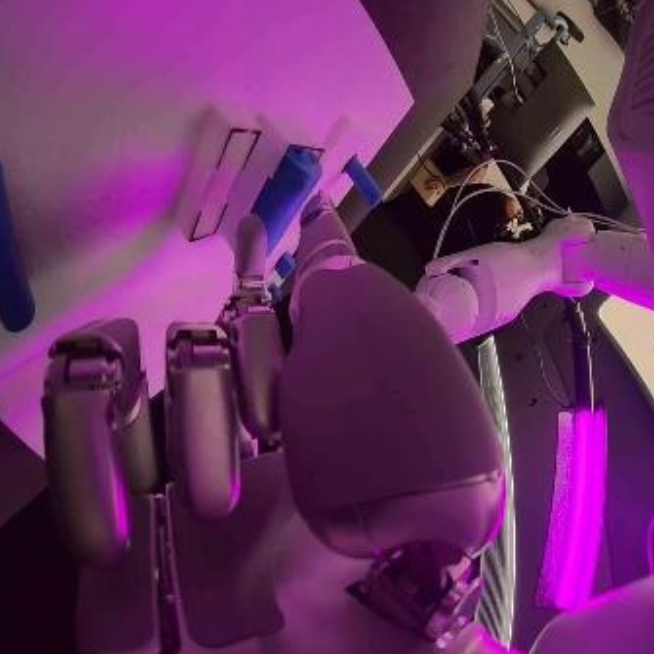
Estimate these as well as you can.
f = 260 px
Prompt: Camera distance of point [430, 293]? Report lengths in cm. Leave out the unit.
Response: 36.8

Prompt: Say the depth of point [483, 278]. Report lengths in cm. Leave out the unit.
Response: 37.3

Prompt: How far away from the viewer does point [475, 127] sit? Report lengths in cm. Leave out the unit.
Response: 60.4

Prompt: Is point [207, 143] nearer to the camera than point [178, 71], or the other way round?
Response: point [178, 71]

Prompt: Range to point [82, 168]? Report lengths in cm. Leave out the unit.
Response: 5.2

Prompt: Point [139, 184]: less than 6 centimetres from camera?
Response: No.

